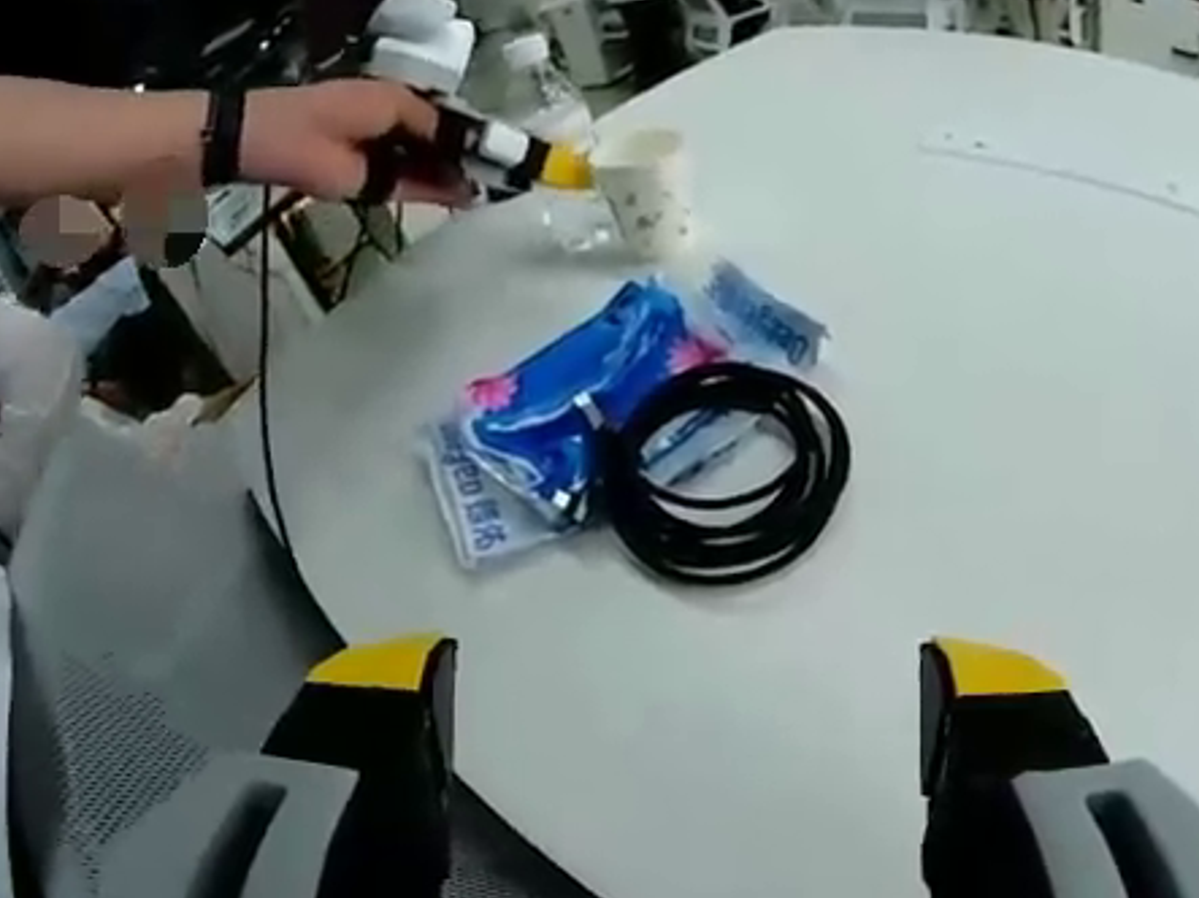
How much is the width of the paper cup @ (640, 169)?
around 5.5 centimeters
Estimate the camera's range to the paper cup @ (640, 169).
around 35.3 centimeters
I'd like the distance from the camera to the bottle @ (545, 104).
around 37.5 centimeters
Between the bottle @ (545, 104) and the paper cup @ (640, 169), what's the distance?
around 9.9 centimeters
